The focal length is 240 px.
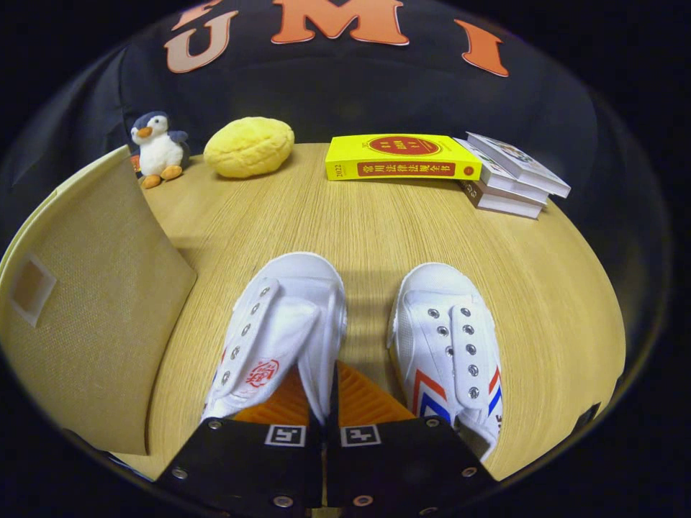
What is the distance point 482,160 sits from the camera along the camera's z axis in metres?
0.341

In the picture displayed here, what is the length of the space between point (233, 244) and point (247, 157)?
0.597 feet

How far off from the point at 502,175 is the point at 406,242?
0.228 m

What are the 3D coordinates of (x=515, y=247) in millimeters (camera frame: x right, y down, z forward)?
(238, -21, 268)

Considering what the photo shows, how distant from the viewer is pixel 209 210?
1.018ft

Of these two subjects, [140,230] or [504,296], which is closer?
[140,230]

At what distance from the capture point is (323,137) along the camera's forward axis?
1.836 ft

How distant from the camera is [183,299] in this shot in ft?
0.624

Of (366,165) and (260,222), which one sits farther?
(366,165)

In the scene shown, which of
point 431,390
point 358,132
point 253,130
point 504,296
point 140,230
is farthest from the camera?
point 358,132

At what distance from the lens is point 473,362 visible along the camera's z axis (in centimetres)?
11.8

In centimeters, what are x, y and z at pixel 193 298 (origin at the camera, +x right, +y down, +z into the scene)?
(-15.3, 4.5, 20.0)

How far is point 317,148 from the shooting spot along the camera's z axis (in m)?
0.480

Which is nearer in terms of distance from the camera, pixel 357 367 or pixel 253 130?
pixel 357 367

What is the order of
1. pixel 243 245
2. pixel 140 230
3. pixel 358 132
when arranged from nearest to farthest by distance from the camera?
1. pixel 140 230
2. pixel 243 245
3. pixel 358 132

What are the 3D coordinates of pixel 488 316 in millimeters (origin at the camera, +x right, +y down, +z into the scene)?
(113, 49, 155)

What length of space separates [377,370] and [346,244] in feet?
0.509

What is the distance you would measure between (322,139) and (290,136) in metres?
0.248

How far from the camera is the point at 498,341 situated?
17.7cm

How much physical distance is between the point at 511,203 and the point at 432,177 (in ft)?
0.486

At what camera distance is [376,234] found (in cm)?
27.5

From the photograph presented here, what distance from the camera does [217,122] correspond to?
0.523 metres

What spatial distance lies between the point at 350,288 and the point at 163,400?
216mm
